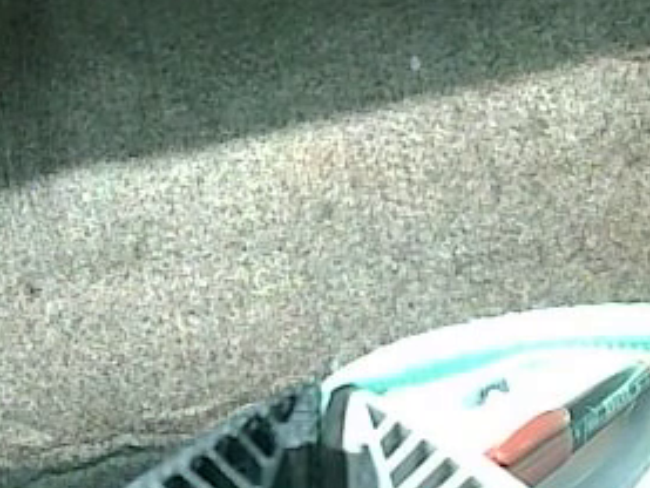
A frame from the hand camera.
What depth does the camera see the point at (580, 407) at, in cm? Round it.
17 centimetres

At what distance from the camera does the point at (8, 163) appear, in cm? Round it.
31 centimetres

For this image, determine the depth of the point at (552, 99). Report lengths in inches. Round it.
11 inches

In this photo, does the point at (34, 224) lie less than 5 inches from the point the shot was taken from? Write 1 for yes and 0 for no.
0

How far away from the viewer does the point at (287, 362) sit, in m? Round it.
0.29 metres

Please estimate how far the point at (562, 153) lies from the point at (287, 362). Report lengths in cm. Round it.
9 centimetres

